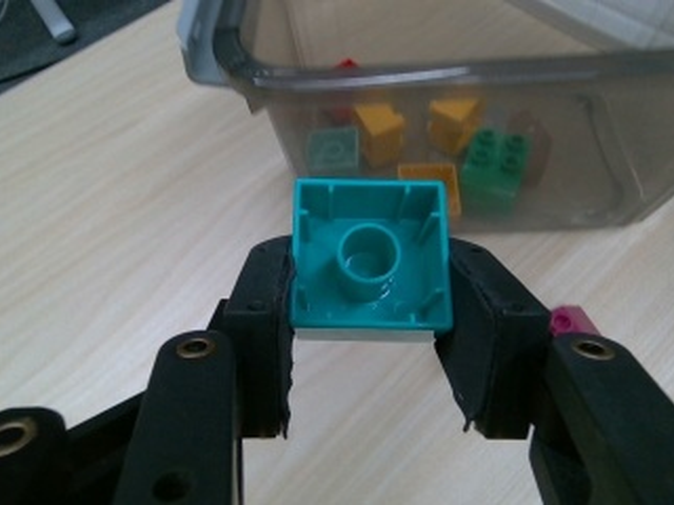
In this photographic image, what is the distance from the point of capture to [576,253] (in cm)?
25.6

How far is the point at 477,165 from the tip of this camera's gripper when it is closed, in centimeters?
11.2

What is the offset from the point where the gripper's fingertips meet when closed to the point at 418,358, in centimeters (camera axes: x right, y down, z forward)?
(3.4, 4.7, 12.0)

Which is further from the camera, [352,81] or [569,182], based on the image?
[569,182]

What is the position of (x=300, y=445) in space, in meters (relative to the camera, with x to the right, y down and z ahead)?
(-0.018, 0.092, 0.218)

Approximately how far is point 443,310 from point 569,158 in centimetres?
14.2

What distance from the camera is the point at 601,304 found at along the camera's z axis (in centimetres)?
24.1

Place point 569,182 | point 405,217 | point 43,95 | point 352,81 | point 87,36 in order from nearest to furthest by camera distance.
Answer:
point 405,217, point 352,81, point 569,182, point 43,95, point 87,36

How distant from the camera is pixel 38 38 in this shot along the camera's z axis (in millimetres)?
1437

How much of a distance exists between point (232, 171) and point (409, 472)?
0.685ft

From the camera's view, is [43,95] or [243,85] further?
[43,95]

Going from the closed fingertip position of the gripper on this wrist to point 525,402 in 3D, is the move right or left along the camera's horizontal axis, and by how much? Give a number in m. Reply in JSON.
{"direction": "right", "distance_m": 0.024}

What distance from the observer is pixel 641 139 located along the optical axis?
0.184 meters

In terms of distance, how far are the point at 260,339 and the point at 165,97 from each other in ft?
1.070

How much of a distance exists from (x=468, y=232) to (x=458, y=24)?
182mm

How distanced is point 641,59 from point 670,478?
141mm

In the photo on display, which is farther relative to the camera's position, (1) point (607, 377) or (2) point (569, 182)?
(2) point (569, 182)

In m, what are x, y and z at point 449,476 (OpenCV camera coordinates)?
(0.051, 0.102, 0.207)

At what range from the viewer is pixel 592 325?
22.2 cm

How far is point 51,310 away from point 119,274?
4.3 cm

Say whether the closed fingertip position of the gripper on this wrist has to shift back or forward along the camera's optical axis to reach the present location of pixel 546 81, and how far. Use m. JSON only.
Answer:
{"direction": "forward", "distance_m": 0.031}

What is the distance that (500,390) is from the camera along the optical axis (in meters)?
0.075

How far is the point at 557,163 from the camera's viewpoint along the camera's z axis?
19.8 centimetres

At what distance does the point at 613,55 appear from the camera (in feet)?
0.480

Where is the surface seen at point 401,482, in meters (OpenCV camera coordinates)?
(0.029, 0.105, 0.207)

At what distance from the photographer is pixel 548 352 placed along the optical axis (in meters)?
0.072

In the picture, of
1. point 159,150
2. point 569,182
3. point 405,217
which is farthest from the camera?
point 159,150
